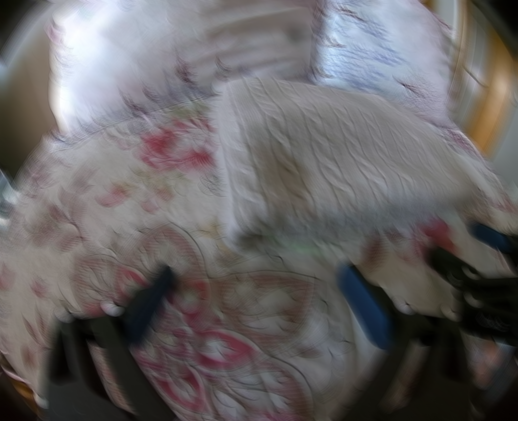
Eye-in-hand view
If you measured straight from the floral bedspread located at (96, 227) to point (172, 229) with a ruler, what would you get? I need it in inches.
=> 3.1 inches
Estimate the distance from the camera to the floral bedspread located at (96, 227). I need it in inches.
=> 5.0 inches
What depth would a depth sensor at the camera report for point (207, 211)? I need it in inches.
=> 5.3 inches
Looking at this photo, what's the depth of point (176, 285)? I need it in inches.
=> 4.1 inches
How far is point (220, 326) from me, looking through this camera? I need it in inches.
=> 3.5 inches
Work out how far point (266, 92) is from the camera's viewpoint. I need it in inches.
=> 5.8 inches
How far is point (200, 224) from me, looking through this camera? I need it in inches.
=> 5.0 inches
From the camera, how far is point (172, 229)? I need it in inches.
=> 5.0 inches
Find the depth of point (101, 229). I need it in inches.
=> 5.0 inches
